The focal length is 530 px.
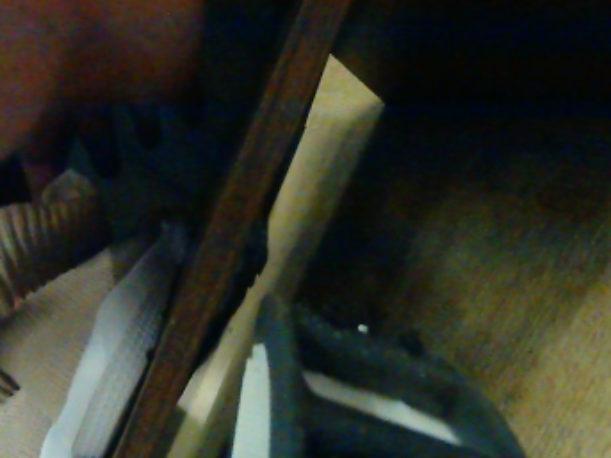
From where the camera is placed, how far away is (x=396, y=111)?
376 mm

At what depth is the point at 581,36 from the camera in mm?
172

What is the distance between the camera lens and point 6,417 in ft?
0.448

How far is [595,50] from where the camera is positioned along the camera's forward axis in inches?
6.94

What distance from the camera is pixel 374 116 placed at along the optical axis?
0.407 meters
